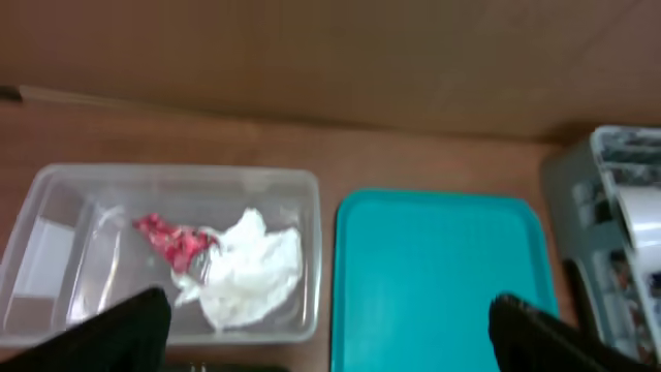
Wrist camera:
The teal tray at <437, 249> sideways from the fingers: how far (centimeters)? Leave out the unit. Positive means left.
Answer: -15.1
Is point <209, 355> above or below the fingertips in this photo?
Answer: below
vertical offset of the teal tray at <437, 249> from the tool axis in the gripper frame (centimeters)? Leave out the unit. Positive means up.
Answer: -22.0
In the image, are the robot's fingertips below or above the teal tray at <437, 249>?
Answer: below
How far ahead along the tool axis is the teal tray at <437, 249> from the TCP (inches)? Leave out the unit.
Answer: 12.7
